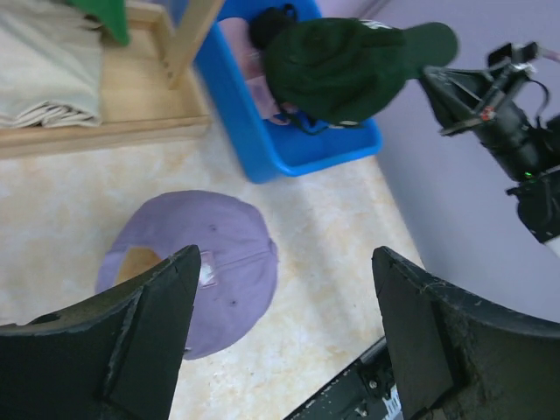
pixel <236, 221> further from lens than pixel <477, 356>
True or false?
True.
When you look at this picture and think about how far things are from the camera, which would you say is nearer, pixel <458, 185> or pixel <155, 99>?
Pixel <155, 99>.
What's the depth of pixel <31, 30> in this frame? A rough figure will do.
17 inches.
Please report the distance between the lens and pixel <65, 129>. A rough figure will do.
17 inches.
From where this photo was taken, how far away is pixel <349, 66>? A rough figure will do.
16 inches.
